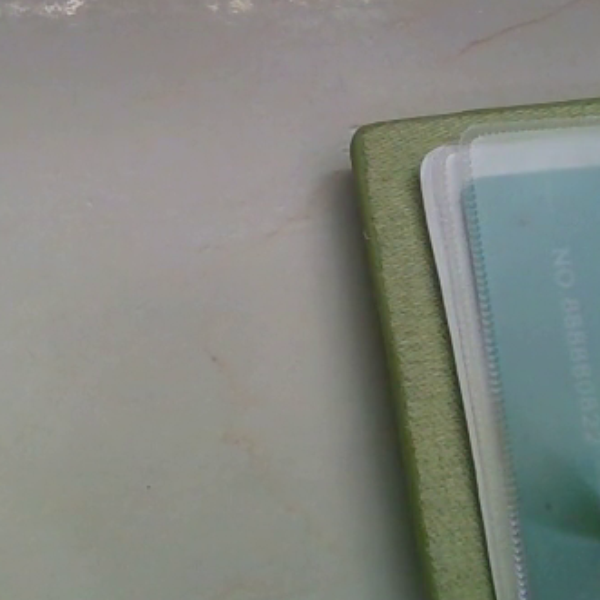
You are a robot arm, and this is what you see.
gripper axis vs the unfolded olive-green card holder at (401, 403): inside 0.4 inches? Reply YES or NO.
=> NO
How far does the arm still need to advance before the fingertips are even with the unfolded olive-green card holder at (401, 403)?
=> 0.5 inches along the approach axis.
